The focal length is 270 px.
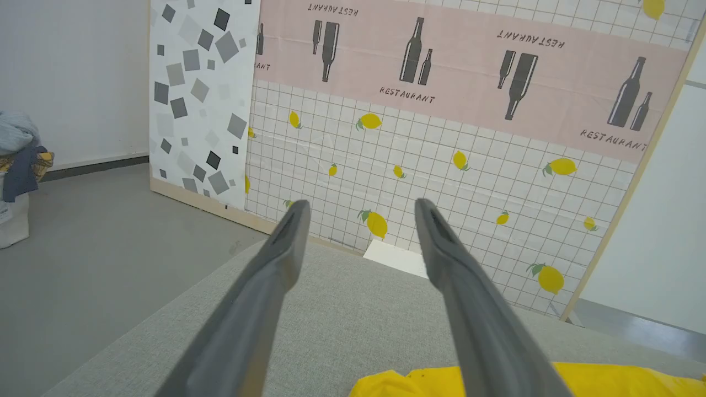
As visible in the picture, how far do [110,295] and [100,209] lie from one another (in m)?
0.565

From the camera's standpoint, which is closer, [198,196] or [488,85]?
[488,85]

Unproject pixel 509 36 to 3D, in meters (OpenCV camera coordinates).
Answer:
(0.444, -0.418, 0.726)

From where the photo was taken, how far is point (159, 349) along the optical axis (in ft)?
0.862

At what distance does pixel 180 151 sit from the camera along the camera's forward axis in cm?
118.0

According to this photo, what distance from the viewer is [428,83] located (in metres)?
0.819

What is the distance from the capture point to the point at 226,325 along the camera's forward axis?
0.063 meters

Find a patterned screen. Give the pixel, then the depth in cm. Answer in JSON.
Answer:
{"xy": [442, 138], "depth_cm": 84.7}

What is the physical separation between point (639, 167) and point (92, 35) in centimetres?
213.1

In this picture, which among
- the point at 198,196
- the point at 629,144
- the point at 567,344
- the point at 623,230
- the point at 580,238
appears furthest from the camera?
the point at 198,196

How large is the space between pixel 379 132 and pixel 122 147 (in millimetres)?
1486

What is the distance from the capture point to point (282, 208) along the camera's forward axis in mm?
1095

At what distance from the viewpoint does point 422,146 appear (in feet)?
2.858

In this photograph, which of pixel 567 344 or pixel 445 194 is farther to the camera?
pixel 445 194

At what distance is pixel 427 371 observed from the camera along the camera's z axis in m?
0.273

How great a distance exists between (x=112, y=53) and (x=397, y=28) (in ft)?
4.599

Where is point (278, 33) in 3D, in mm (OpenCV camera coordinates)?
(-240, -529, 915)

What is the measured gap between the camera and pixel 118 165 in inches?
58.63
